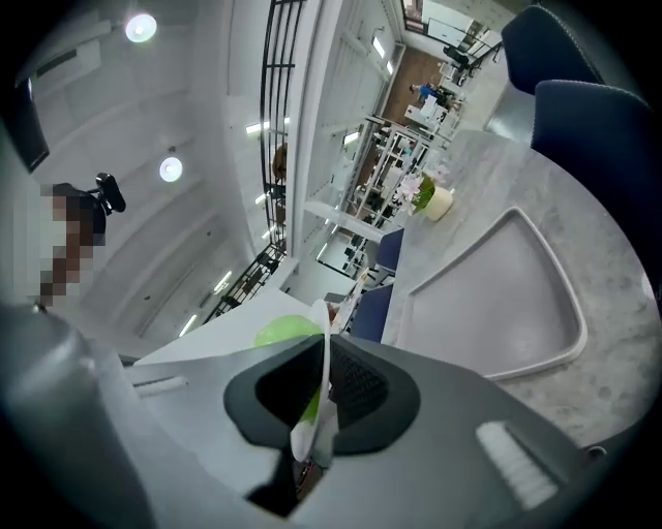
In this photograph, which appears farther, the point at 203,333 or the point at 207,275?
the point at 207,275

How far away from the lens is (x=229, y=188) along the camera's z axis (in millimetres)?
4469

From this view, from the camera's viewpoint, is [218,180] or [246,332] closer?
[246,332]

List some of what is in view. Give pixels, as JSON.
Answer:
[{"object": "vegetable", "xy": [282, 332]}]

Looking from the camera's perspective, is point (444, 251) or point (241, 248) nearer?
point (444, 251)

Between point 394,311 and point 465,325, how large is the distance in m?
0.364

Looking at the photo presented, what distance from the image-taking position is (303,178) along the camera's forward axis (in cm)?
312.1

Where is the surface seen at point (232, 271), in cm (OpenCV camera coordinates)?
(-465.1, 53.3, 691.6)

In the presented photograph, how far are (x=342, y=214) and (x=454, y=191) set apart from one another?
3.199m

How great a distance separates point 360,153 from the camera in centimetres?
248.6

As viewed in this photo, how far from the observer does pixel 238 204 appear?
4.988 meters

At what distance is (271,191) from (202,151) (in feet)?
8.448

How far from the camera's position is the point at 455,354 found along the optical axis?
22.3cm

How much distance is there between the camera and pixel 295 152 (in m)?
2.620

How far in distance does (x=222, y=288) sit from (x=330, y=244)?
5.441m

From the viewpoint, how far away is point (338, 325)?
139.9cm

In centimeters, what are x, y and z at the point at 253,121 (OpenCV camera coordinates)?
(-217.9, -405.7, 344.6)

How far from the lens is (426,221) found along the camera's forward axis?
65.5 centimetres
